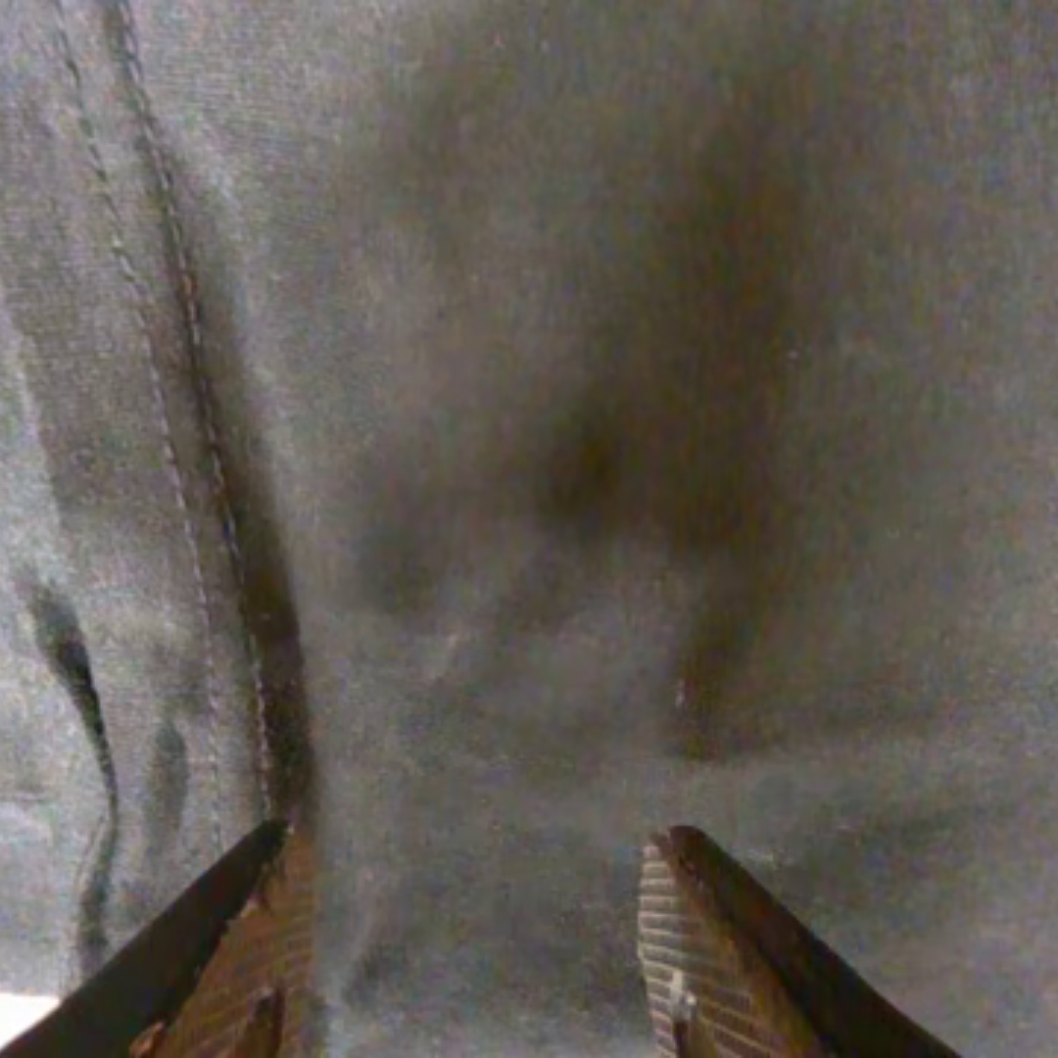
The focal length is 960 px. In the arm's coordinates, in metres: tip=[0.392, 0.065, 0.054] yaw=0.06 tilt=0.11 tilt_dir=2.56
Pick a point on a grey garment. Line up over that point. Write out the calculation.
Grey garment: at (486, 430)
Where the gripper would land: (508, 613)
Error right in the picture: about -0.003 m
Error up in the picture: about 0.029 m
Picture right, in the arm's axes = (cos(yaw), sin(yaw)) = (cos(0.06), sin(0.06)) = (0.998, 0.060)
Picture up, in the arm's axes = (-sin(yaw), cos(yaw)) = (-0.060, 0.998)
Move = error right * picture right + error up * picture up = -0.003 * (0.998, 0.060) + 0.029 * (-0.060, 0.998) = (-0.005, 0.029) m
Goal = tip + move = (0.392, 0.065) + (-0.005, 0.029) = (0.387, 0.094) m
Length of the move = sqrt((-0.005)^2 + 0.029^2) = 0.029 m
Lined up before moving (within 0.02 m)? 0.029 >= 0.02, so no
